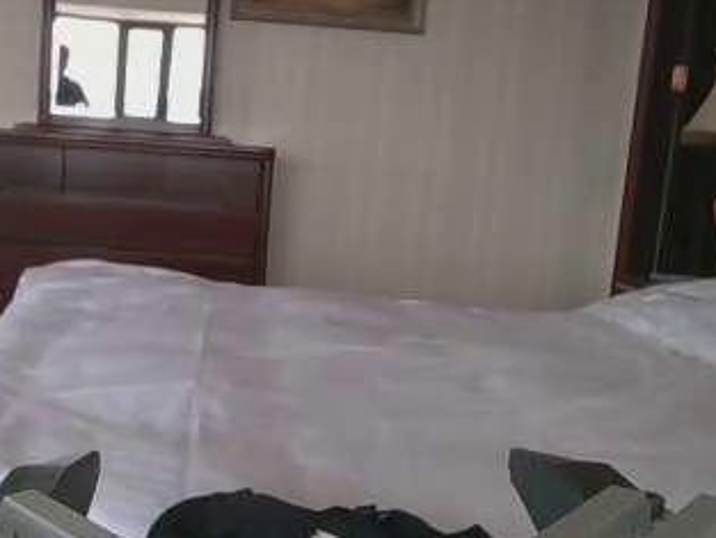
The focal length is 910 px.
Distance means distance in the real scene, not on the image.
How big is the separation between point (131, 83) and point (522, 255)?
1.82 m

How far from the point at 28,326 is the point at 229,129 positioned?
8.205 ft

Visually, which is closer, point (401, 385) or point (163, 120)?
point (401, 385)

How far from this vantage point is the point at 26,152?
3.12 meters

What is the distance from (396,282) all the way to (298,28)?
3.782 ft

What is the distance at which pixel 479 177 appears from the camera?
12.940ft

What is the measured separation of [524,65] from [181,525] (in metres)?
3.55

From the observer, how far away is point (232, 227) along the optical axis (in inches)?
129.93

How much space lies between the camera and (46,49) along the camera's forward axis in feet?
11.46

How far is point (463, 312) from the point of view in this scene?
177.1 cm

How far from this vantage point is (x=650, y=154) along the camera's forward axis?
12.791ft

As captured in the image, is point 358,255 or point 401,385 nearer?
point 401,385

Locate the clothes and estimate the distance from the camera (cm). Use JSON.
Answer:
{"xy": [277, 516], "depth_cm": 60.8}

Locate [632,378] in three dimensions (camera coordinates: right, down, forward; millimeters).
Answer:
(382, 154, 1317)

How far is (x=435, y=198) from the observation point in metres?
3.92

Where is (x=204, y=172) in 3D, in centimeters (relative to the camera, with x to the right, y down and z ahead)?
(-56.1, -35.0, 324.9)

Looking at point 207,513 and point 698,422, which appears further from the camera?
point 698,422

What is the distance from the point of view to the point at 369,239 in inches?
153.52
